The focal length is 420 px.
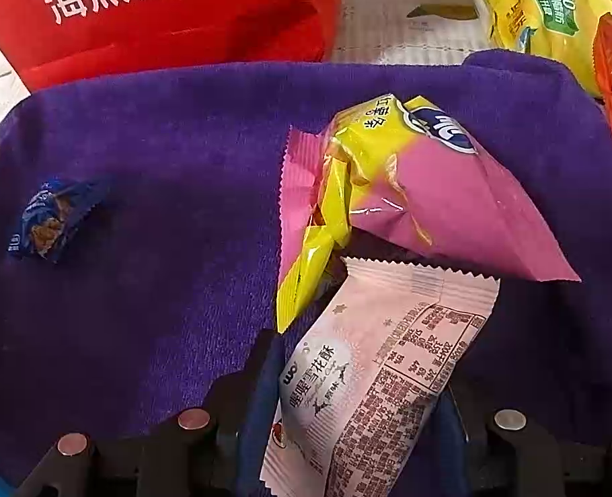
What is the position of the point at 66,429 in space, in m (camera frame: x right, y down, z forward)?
(-0.105, 0.077, 0.144)

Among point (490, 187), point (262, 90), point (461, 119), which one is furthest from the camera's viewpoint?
point (262, 90)

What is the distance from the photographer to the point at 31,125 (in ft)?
0.712

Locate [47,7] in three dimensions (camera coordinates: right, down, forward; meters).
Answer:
(-0.158, -0.138, 0.178)

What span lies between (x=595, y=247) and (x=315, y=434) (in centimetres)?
11.3

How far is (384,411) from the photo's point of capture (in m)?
0.087

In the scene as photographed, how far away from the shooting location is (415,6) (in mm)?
266

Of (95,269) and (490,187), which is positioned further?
(95,269)

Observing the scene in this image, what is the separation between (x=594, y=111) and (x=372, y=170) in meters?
0.111

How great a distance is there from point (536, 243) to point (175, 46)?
204mm

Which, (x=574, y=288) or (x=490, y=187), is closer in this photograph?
(x=490, y=187)

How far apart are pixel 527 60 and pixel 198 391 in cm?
19.9

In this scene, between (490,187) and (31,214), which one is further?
(31,214)

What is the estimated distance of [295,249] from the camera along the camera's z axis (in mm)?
150

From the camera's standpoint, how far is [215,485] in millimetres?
65

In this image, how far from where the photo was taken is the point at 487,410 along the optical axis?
7.6cm

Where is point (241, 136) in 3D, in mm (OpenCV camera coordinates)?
(-33, -55, 199)

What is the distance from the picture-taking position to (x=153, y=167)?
204 millimetres

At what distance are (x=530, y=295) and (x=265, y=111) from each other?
0.474ft

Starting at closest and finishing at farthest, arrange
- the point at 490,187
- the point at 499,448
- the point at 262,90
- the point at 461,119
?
the point at 499,448 < the point at 490,187 < the point at 461,119 < the point at 262,90

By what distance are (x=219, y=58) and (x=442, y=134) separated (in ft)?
0.497

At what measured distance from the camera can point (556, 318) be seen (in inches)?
5.10

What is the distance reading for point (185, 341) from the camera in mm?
157
